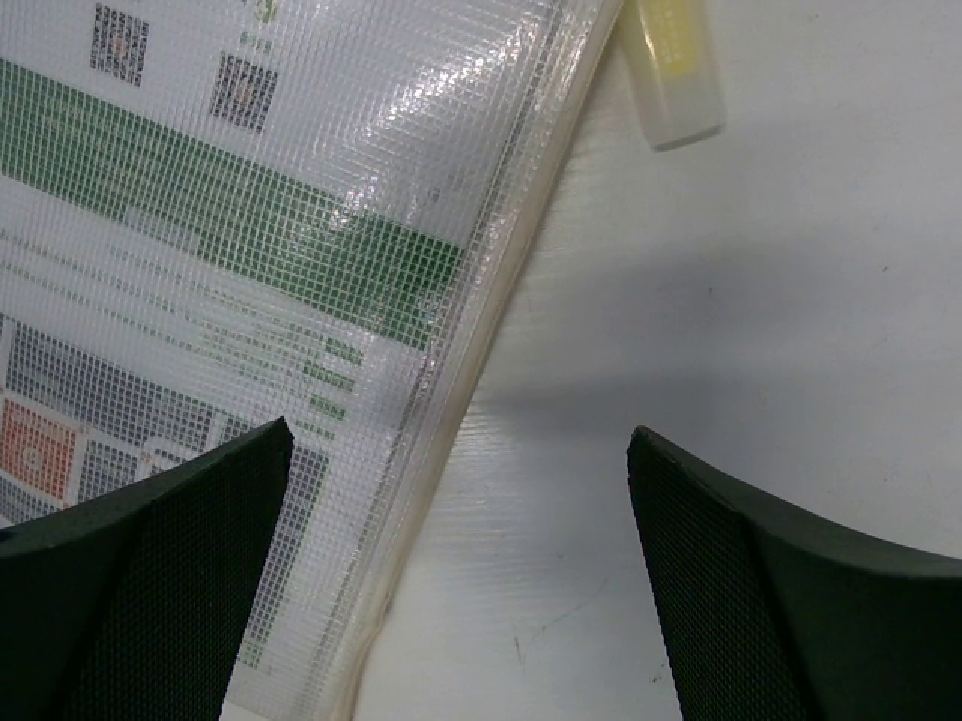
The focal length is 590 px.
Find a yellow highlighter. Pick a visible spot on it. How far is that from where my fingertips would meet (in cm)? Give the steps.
Where the fingertips would meet: at (455, 434), depth ~ 14.9 cm
Yellow highlighter: at (663, 33), depth ~ 16.9 cm
Forward = object depth - fingertip depth = 16.9 - 14.9 = 2.0 cm
Right of the fingertips ~ 5.9 cm
Down from the fingertips ~ -11.3 cm
Total distance = sqrt(forward**2 + right**2 + down**2) = sqrt(2.0**2 + 5.9**2 + (-11.3)**2) = 12.9 cm
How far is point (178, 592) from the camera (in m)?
0.095
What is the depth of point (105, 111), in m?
0.195
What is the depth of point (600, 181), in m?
0.190
